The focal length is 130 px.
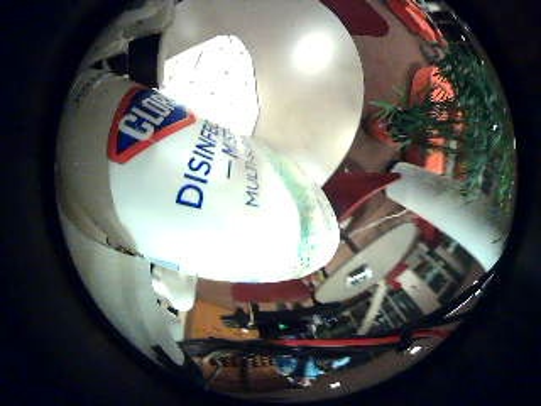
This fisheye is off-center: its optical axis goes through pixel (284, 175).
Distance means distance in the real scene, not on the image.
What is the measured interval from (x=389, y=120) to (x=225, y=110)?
3.615 feet

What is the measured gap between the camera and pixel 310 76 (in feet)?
0.96

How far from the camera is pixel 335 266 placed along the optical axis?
6.522ft

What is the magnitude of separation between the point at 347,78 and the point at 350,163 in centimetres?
116.4

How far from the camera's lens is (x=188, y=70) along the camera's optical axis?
0.663ft

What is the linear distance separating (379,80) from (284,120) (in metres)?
1.72

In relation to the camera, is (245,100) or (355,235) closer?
(245,100)

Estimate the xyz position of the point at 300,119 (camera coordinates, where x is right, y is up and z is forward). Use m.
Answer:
(0.032, 0.129, 0.318)

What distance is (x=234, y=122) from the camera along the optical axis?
0.893ft

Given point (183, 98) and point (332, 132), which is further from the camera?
point (332, 132)

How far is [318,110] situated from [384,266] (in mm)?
1245

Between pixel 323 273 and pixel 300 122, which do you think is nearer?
pixel 300 122

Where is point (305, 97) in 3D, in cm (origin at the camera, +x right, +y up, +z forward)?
(4.5, 18.8, 30.5)

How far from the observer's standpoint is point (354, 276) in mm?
591

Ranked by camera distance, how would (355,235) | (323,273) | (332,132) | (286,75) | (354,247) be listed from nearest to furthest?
1. (286,75)
2. (332,132)
3. (354,247)
4. (323,273)
5. (355,235)

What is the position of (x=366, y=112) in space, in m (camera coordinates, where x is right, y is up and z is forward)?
(0.870, 0.631, 1.210)

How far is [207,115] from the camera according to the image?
0.814 feet

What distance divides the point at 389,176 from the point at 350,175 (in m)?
0.20

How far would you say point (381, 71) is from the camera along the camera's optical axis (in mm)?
1116

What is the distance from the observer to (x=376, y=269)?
2.206 feet

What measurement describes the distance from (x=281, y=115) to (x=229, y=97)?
13.4cm

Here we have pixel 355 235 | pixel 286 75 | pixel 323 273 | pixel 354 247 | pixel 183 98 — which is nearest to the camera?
pixel 183 98

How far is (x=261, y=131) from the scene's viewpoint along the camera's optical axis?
1.011 feet
